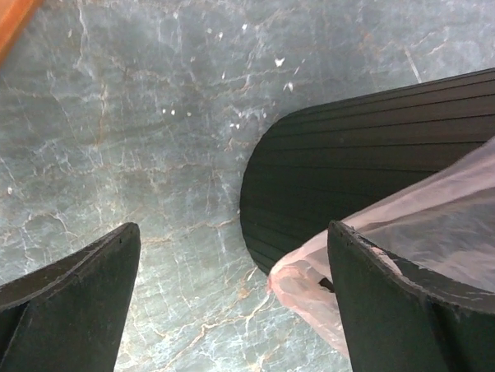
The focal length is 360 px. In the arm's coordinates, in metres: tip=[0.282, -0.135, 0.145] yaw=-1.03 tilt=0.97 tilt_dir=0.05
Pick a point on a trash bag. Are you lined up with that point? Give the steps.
Trash bag: at (478, 223)
Where the gripper would land if lowered straight down: (130, 201)
Offset right in the image ≈ 0.077 m
Offset up in the image ≈ 0.004 m
Image right, in the arm's axes = (cos(yaw), sin(yaw)) = (cos(-1.03), sin(-1.03)) = (0.515, -0.857)
Image up, in the arm's axes = (-sin(yaw), cos(yaw)) = (0.857, 0.515)
Move = offset right × image right + offset up × image up = 0.077 × (0.515, -0.857) + 0.004 × (0.857, 0.515) = (0.043, -0.064) m
New position = tip + move = (0.282, -0.135) + (0.043, -0.064) = (0.325, -0.199) m
Length of the move = √(0.043² + (-0.064)²) = 0.077 m
Lined up (within 0.02 m)? 0.077 ≥ 0.02, so no
